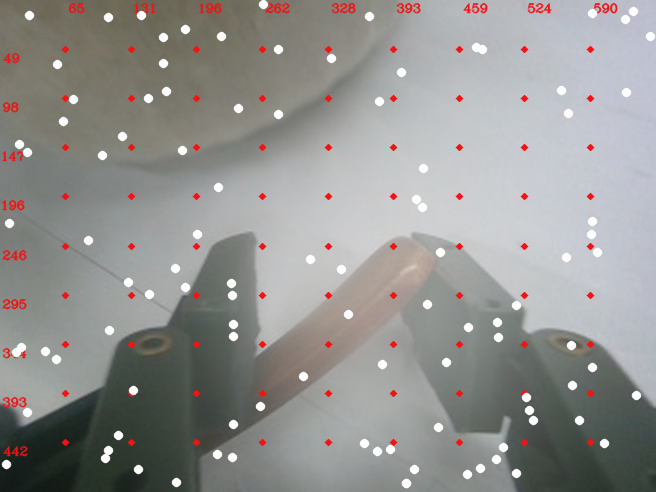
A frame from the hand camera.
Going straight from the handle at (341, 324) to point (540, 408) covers 1.3 inches.
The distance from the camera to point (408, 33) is 5.9 inches.
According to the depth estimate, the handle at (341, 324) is 3.2 inches from the camera.
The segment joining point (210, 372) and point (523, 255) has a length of 3.3 inches.
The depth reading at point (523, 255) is 4.6 inches.
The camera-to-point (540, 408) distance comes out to 2.5 inches.
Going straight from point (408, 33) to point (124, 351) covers 5.2 inches.
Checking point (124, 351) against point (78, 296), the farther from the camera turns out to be point (78, 296).
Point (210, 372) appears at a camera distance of 2.8 inches.
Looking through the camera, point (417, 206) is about 4.9 inches away.
